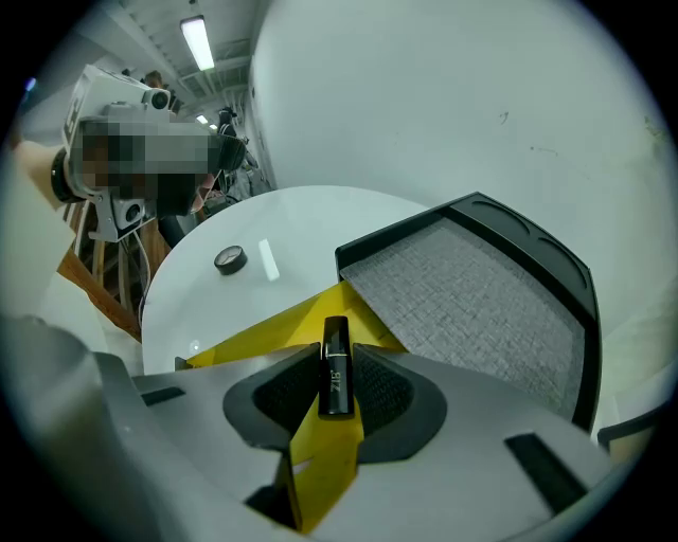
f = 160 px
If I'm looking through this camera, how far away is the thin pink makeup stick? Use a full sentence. I'd need a view that shows the thin pink makeup stick, and this one doesn't.
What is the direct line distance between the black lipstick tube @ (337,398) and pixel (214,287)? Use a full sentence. The real-world distance between the black lipstick tube @ (337,398) and pixel (214,287) is approximately 21.2 cm.
